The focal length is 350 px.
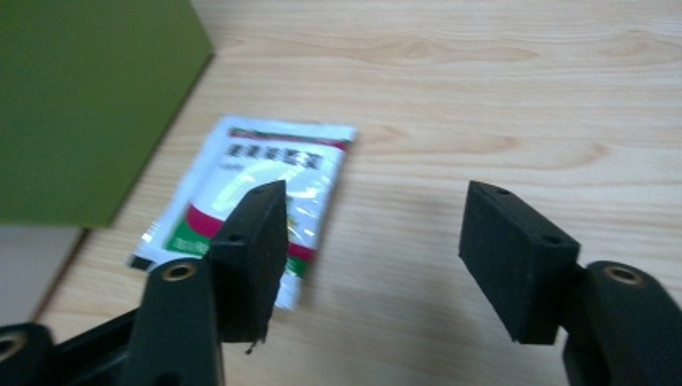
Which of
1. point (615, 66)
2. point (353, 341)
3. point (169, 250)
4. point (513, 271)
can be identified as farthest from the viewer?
point (615, 66)

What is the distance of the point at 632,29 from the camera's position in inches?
6.85

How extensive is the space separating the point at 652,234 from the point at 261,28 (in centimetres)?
22.1

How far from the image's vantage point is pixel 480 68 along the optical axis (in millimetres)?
174

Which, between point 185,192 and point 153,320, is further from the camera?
point 185,192

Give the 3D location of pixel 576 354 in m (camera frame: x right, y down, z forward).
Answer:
(0.044, 0.030, 0.064)

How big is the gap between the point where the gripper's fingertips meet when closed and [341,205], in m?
0.031

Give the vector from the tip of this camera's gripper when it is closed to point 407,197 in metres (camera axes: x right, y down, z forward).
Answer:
(0.018, -0.005, 0.028)

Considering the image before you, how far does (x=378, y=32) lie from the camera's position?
20.0 cm

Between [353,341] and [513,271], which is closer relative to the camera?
[513,271]

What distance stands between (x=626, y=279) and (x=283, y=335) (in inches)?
3.78

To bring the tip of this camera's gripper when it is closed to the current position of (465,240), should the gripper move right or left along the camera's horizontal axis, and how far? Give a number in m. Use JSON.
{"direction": "right", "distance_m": 0.026}

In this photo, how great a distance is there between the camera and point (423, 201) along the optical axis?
0.138 metres

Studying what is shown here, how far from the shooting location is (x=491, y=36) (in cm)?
18.6

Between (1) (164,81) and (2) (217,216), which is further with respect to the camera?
(1) (164,81)

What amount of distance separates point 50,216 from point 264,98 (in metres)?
0.104

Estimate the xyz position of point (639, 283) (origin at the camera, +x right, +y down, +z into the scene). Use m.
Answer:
(0.053, 0.016, 0.062)

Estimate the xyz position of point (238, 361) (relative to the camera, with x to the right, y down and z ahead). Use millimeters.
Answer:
(-34, 56, 116)

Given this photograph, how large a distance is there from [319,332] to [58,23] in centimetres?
13.9

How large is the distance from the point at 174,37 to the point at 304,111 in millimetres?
76

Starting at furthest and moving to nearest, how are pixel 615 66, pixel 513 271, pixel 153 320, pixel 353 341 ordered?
pixel 615 66 > pixel 353 341 > pixel 513 271 > pixel 153 320

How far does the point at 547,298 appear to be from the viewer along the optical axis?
0.069 meters

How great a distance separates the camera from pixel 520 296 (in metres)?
0.072

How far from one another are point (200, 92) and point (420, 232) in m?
0.143

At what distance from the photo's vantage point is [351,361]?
0.365 feet

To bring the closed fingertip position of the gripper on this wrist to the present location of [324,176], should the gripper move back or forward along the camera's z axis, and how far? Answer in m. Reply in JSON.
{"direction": "forward", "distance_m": 0.029}

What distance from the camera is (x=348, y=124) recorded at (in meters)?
0.166
